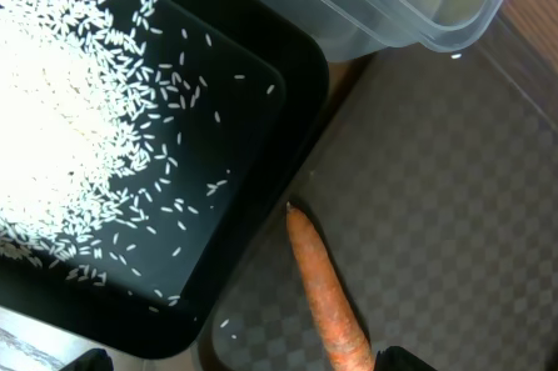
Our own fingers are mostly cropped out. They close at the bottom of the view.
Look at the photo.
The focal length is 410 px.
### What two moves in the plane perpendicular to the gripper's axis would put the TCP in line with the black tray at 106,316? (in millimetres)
left: 76; down: 75

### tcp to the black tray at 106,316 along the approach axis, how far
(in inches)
4.4

